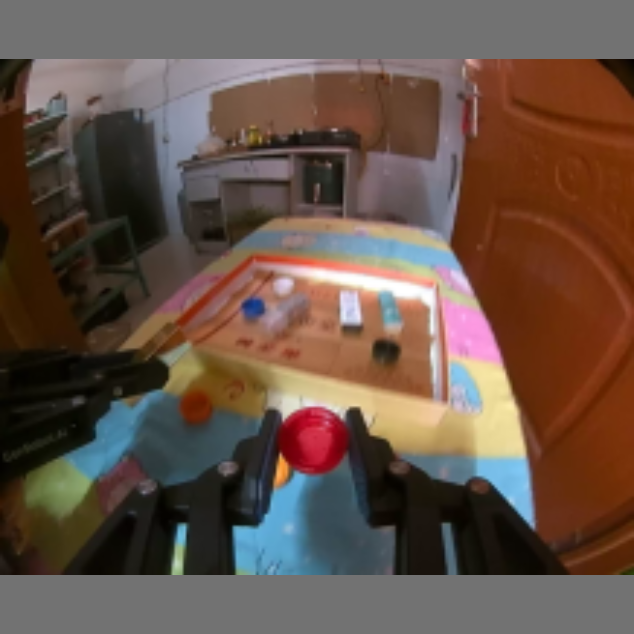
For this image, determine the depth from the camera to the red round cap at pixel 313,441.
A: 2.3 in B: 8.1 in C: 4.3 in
C

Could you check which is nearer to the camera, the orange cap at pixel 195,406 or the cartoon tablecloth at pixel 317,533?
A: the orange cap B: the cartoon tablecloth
B

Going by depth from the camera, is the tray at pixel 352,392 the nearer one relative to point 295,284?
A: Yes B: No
A

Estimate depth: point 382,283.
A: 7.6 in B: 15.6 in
B

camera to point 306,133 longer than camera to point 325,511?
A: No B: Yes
B

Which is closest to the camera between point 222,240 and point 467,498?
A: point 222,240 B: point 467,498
B

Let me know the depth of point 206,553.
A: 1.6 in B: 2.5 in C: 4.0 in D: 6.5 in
A

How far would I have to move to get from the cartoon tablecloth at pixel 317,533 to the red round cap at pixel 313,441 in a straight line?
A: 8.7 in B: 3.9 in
B

